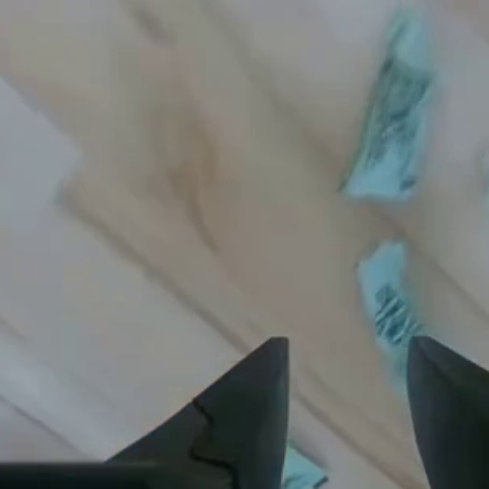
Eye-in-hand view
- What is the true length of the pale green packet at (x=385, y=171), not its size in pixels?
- ~55 mm
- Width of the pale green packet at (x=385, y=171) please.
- ~18 mm
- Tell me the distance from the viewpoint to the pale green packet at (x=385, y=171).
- ~163 mm
